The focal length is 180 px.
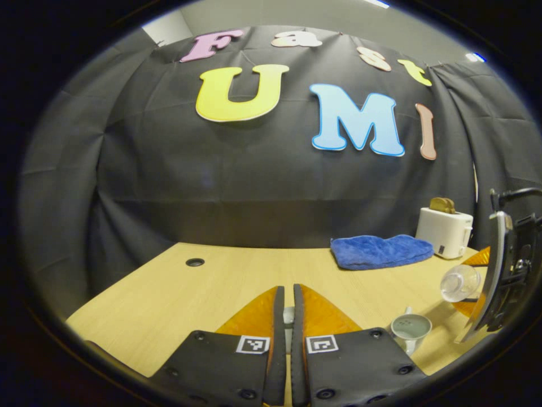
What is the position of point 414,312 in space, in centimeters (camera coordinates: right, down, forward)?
(26.1, 23.0, 19.3)

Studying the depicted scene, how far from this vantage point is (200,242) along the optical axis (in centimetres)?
62.0

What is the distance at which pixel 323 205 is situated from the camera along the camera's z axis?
0.574 m

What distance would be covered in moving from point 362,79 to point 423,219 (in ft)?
2.310

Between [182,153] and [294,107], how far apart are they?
0.423m

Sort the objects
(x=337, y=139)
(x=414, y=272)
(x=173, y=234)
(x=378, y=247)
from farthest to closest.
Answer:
(x=173, y=234), (x=337, y=139), (x=378, y=247), (x=414, y=272)

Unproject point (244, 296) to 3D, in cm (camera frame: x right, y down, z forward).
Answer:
(-5.7, 21.2, 31.9)

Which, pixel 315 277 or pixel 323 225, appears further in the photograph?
pixel 323 225

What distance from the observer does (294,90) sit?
54.3cm

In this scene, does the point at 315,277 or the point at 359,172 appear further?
the point at 359,172

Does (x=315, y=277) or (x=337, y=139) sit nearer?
(x=315, y=277)

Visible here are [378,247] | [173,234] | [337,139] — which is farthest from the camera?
[173,234]

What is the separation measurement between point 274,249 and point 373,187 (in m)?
0.430

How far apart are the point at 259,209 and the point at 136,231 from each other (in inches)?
20.33

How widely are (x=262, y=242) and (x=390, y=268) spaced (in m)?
0.423

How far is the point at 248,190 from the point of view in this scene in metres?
0.571

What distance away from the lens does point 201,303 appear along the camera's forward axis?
0.913 feet

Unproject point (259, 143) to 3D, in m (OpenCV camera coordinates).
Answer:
(-0.040, -0.223, 0.559)

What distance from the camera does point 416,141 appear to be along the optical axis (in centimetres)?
52.9

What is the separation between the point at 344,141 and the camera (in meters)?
0.547

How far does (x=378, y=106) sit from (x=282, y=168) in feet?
1.628

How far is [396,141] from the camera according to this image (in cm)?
52.9

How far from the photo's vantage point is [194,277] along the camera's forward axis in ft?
1.258
